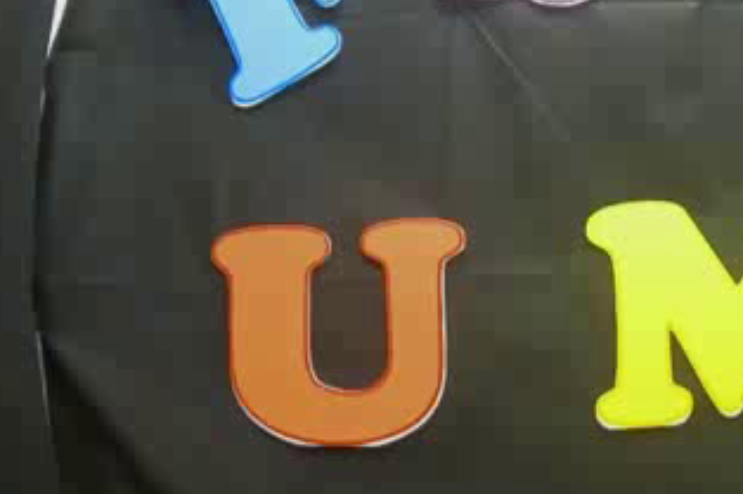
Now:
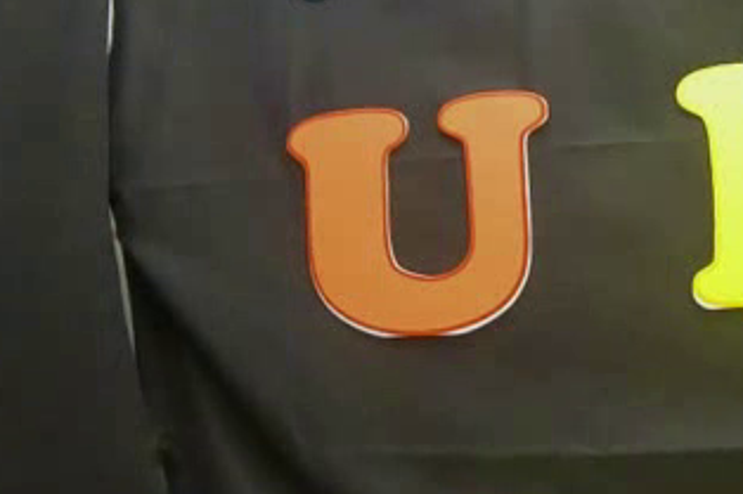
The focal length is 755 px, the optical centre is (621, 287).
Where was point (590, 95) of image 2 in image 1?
[505, 226]
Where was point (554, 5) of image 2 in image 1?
[476, 136]
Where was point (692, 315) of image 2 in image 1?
[593, 434]
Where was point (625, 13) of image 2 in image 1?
[542, 147]
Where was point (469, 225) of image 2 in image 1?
[387, 344]
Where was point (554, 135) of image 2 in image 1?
[470, 263]
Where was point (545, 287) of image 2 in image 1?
[456, 405]
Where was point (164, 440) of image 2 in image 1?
out of view
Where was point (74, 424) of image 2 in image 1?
out of view
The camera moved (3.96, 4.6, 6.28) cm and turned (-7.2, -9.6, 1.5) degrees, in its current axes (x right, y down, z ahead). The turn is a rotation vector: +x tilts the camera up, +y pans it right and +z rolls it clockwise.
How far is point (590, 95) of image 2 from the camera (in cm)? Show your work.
In image 1: (505, 226)
Lens distortion: too large to triangulate
Depth ≈ 78.9 cm
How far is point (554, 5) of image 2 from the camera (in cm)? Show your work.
In image 1: (476, 136)
Lens distortion: too large to triangulate
Depth ≈ 78.9 cm
